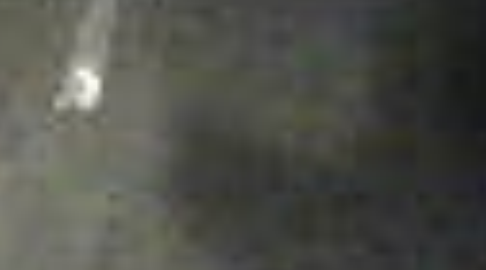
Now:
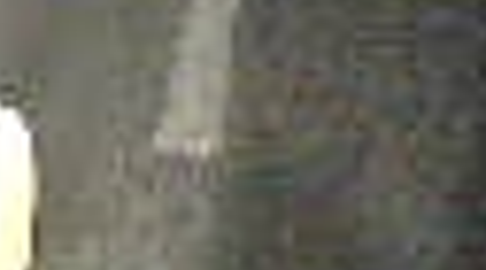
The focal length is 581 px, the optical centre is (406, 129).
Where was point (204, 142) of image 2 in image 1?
[88, 99]
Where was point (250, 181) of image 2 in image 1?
[117, 120]
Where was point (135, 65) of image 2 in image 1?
[35, 49]
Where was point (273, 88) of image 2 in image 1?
[131, 72]
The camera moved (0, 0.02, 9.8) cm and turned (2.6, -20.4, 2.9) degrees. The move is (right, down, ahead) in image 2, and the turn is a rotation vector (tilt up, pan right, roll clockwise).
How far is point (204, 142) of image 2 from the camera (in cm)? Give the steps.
Same point in image 1: (88, 99)
Lens distortion: too large to triangulate
Depth ≈ 10.0 cm
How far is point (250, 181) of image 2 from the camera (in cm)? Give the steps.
Same point in image 1: (117, 120)
Lens distortion: too large to triangulate
Depth ≈ 9.2 cm
